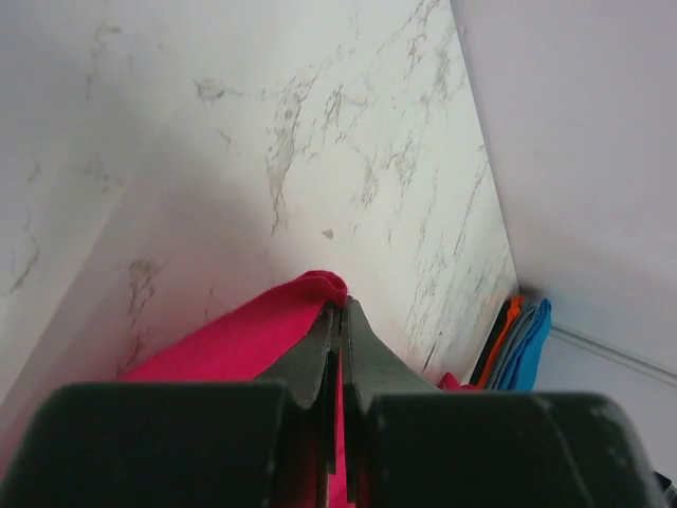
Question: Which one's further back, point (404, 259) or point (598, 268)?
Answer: Point (598, 268).

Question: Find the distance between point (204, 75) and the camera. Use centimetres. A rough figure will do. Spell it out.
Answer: Fifteen centimetres.

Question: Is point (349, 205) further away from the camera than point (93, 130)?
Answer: Yes.

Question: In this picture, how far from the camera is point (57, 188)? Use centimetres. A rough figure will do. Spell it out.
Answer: Thirteen centimetres.

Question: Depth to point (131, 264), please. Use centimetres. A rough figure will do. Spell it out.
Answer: Fifteen centimetres.

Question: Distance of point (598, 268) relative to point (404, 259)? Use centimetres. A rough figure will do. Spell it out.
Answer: Thirty-six centimetres.

